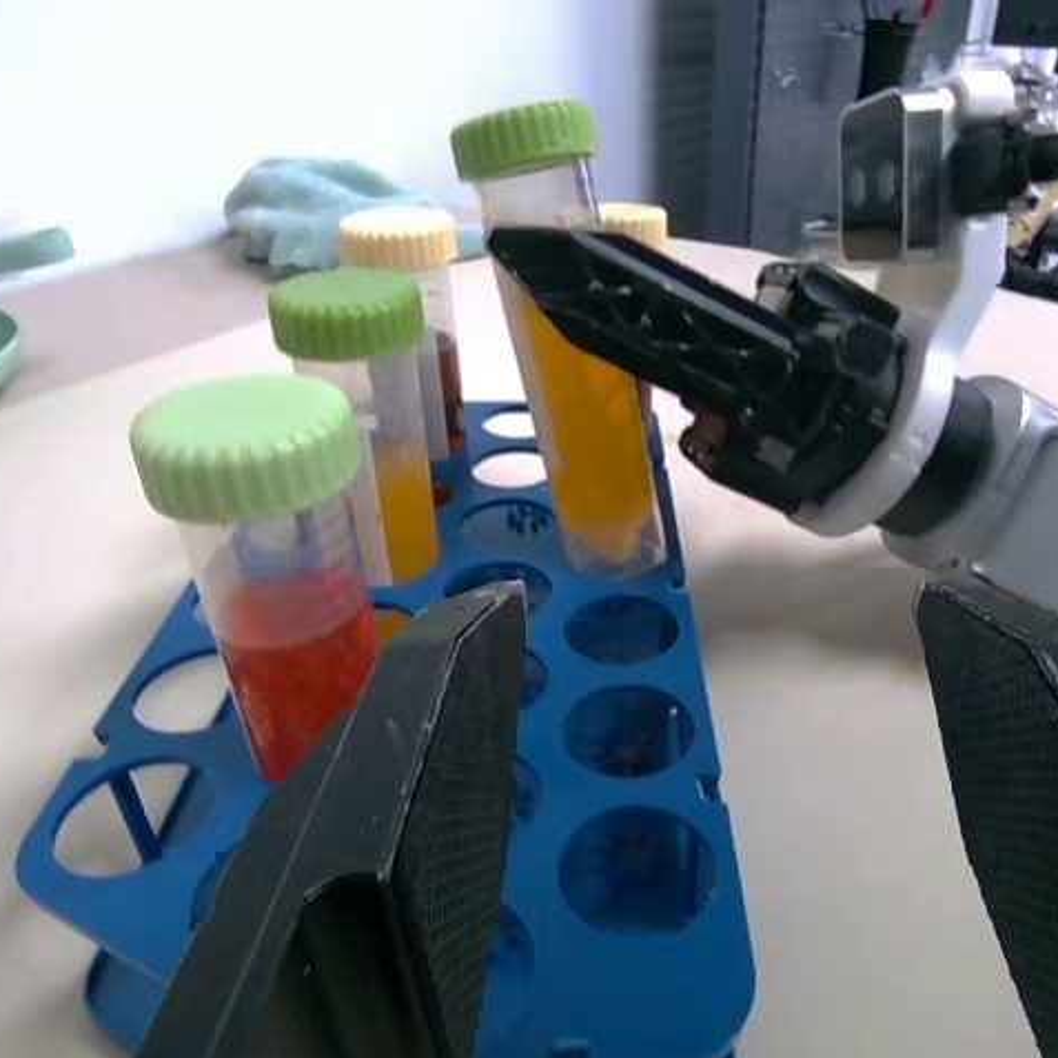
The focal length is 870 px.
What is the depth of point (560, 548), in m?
0.243
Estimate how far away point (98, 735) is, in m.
0.181
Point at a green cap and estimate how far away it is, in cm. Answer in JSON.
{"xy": [234, 449], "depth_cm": 13.1}
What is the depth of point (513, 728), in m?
0.099
